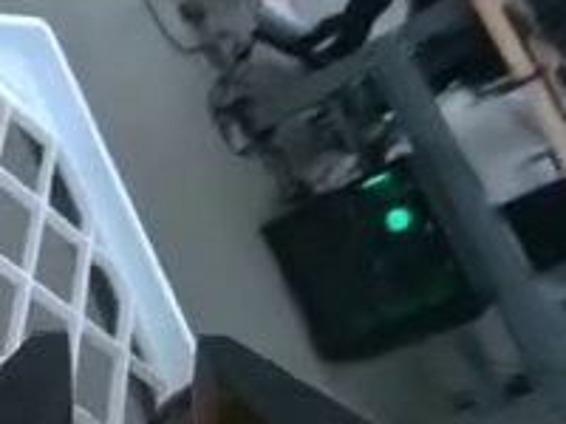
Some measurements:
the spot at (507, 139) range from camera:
3.2 m.
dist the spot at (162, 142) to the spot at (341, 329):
0.8 m.
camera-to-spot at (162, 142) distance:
2.6 m.
